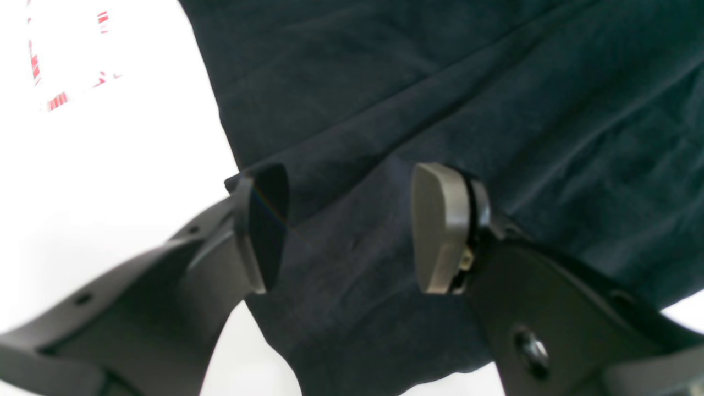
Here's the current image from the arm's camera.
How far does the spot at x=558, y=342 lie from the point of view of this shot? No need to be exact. In this image, the depth of the spot at x=558, y=342 is roughly 6 cm.
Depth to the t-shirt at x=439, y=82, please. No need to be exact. The range from the camera to the t-shirt at x=439, y=82 is 15 cm.
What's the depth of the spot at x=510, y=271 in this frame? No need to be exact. The range from the camera to the spot at x=510, y=271 is 7 cm.
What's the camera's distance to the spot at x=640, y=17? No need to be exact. From the lens, the spot at x=640, y=17 is about 13 cm away.
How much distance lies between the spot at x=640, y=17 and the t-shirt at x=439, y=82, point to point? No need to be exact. The 3D distance between the spot at x=640, y=17 and the t-shirt at x=439, y=82 comes to 9 cm.
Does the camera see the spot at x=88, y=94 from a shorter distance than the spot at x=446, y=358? No.
